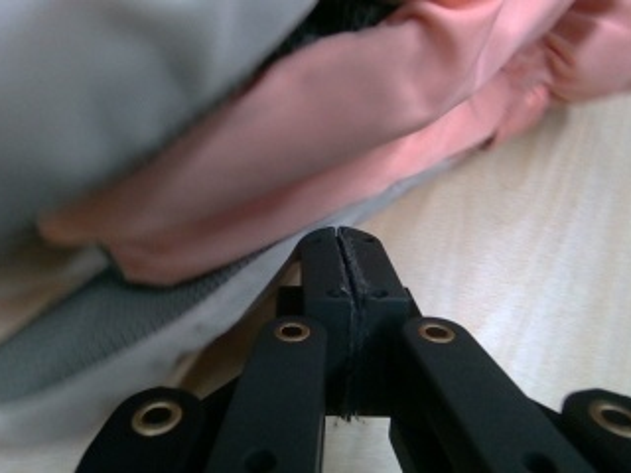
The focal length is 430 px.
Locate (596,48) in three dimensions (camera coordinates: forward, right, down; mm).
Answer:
(129, 83, -56)

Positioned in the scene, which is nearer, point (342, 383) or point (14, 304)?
point (342, 383)

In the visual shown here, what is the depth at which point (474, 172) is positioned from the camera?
0.487ft

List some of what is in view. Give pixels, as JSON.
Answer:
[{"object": "pink fabric", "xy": [306, 156]}]

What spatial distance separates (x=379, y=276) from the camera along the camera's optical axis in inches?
3.34

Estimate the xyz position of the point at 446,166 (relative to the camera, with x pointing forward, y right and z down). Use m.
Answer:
(0.145, 0.044, -0.023)

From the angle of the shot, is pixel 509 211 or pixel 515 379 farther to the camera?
pixel 509 211

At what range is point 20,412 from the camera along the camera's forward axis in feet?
0.263

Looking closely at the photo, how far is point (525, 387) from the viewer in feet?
0.394

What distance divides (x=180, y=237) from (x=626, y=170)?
0.525 feet

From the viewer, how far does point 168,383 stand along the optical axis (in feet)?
0.306

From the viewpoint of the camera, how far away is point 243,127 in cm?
8.7

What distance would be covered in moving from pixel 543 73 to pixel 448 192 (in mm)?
49

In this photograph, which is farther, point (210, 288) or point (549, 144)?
point (549, 144)

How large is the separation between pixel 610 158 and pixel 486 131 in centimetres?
5.6

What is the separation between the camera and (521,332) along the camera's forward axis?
0.127 metres

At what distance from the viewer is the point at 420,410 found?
70mm
